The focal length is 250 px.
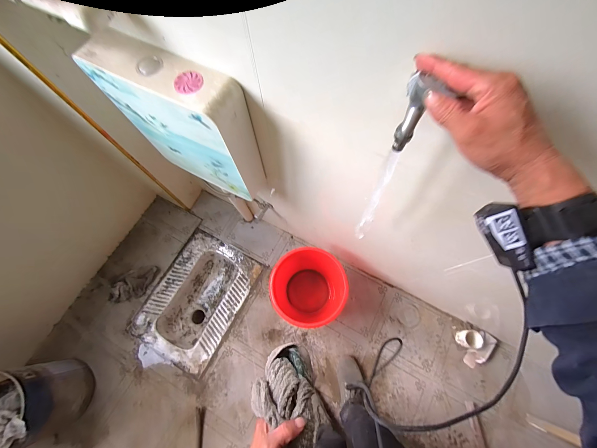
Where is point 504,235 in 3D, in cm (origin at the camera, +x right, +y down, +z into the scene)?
(20.2, 1.2, 25.0)

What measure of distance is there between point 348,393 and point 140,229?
127.3cm

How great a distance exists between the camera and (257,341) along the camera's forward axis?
1157 mm

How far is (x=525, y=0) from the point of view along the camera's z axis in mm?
223

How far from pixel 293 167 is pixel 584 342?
59.6 cm

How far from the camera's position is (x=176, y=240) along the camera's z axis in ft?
4.365

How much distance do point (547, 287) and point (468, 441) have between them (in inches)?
46.08

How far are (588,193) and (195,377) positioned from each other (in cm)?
132.4

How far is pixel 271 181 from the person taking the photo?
852 mm

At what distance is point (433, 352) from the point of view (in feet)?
3.636

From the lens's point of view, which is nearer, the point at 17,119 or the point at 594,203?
the point at 594,203

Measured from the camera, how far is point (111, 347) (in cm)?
117.1

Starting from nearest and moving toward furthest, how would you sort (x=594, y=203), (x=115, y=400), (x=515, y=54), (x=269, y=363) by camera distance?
(x=594, y=203) → (x=515, y=54) → (x=269, y=363) → (x=115, y=400)

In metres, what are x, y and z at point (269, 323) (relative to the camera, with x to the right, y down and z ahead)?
(-0.133, 0.459, 1.177)

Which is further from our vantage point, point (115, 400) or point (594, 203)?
point (115, 400)

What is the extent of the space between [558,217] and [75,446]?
169.4 centimetres

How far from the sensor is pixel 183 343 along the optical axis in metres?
1.210

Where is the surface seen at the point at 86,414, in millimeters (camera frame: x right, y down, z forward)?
(-890, 800, 1068)

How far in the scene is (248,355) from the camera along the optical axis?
3.706ft

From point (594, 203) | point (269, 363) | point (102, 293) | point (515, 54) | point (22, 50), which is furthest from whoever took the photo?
point (102, 293)

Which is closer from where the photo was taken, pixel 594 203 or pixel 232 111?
pixel 594 203

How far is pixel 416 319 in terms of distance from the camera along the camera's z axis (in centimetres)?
115.5

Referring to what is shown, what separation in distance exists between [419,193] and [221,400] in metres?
1.136
